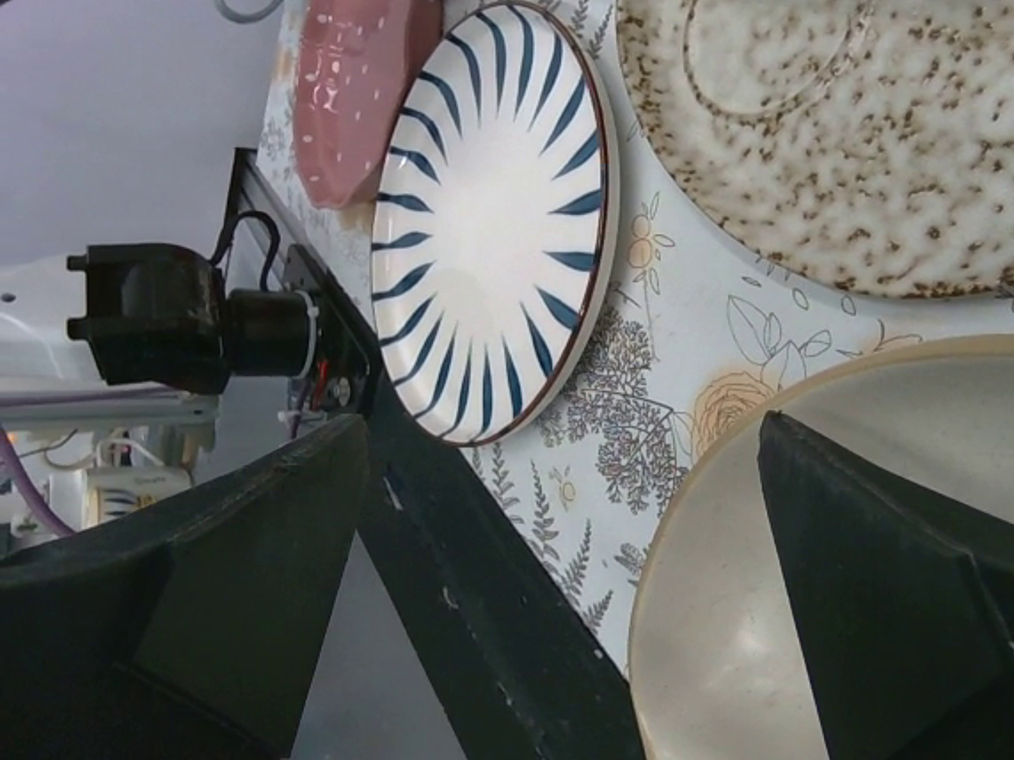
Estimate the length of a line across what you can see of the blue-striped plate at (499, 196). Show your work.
Actual span ≈ 19.4 cm
Edge pixels: (462, 445), (529, 6)
Apparent span = √((529 - 462)² + (445 - 6)²) = 444 px
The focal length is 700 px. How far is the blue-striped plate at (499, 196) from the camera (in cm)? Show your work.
Depth = focal length × actual span / apparent span = 700 × 19.4 / 444 = 30.6 cm
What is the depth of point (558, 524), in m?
0.29
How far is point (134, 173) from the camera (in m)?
0.67
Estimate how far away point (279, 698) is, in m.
0.10
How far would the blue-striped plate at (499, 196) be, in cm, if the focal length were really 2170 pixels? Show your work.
Depth = focal length × actual span / apparent span = 2170 × 19.4 / 444 = 94.8 cm
